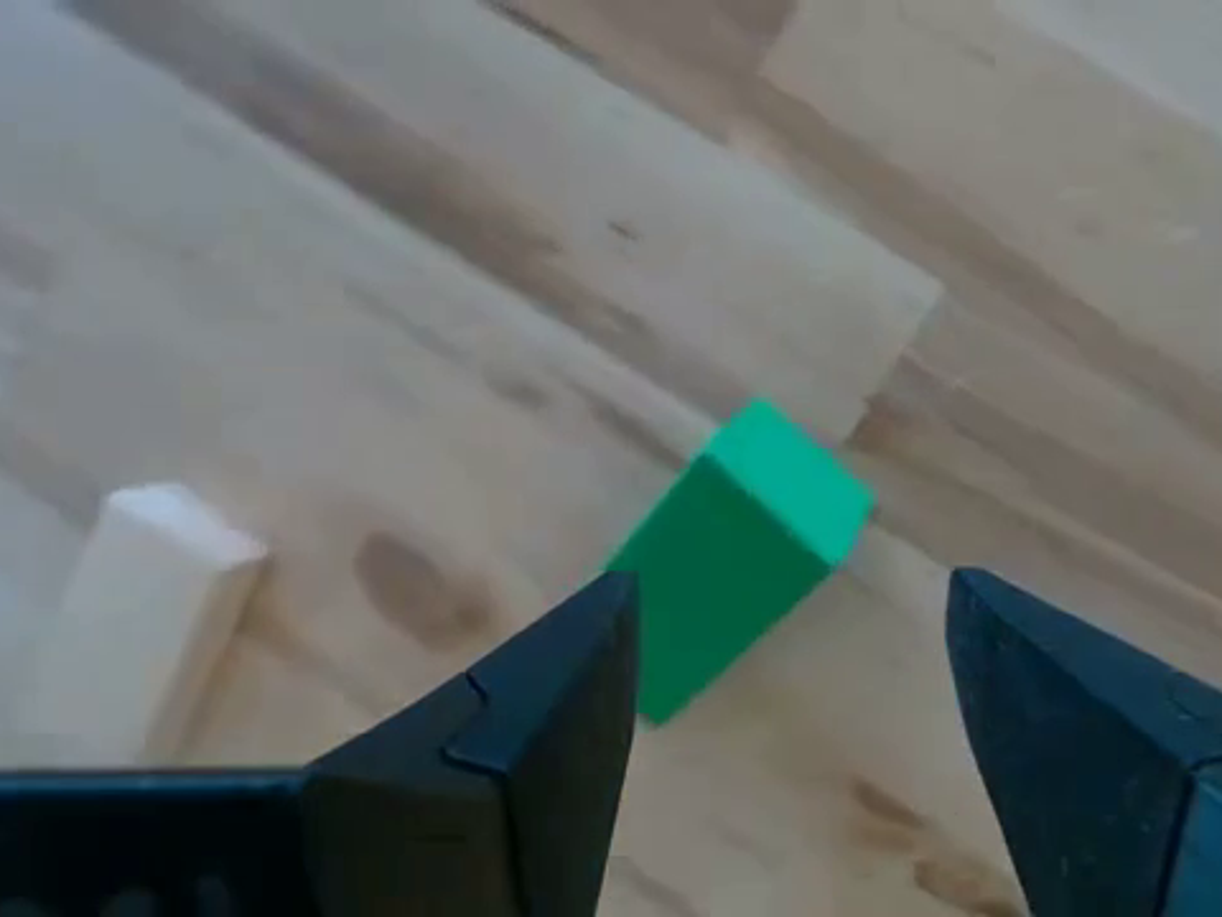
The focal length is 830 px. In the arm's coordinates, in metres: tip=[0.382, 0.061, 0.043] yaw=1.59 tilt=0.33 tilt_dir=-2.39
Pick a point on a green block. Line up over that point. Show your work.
Green block: pixel (747, 533)
Spot straight below the gripper: (830, 552)
Offset right in the picture ≈ -0.015 m
Offset up in the picture ≈ 0.003 m
Picture right, in the arm's axes = (cos(yaw), sin(yaw)) = (cos(1.59), sin(1.59)) = (-0.019, 1.000)
Picture up, in the arm's axes = (-sin(yaw), cos(yaw)) = (-1.000, -0.019)
Move = offset right × picture right + offset up × picture up = -0.015 × (-0.019, 1.000) + 0.003 × (-1.000, -0.019) = (-0.003, -0.015) m
Target = tip + move = (0.382, 0.061) + (-0.003, -0.015) = (0.379, 0.046) m
Distance to move = √((-0.003)² + (-0.015)²) = 0.015 m
Lined up already (within 0.02 m)? 0.015 < 0.02, so yes
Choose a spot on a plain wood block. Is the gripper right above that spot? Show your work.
Plain wood block: pixel (164, 576)
Spot straight below the gripper: (830, 552)
Offset right in the picture ≈ -0.137 m
Offset up in the picture ≈ -0.012 m
Picture right, in the arm's axes = (cos(yaw), sin(yaw)) = (cos(1.59), sin(1.59)) = (-0.019, 1.000)
Picture up, in the arm's axes = (-sin(yaw), cos(yaw)) = (-1.000, -0.019)
Move = offset right × picture right + offset up × picture up = -0.137 × (-0.019, 1.000) + (-0.012) × (-1.000, -0.019) = (0.015, -0.137) m
Target = tip + move = (0.382, 0.061) + (0.015, -0.137) = (0.397, -0.076) m
Distance to move = √(0.015² + (-0.137)²) = 0.138 m
Lined up (within 0.02 m)? 0.138 ≥ 0.02, so no
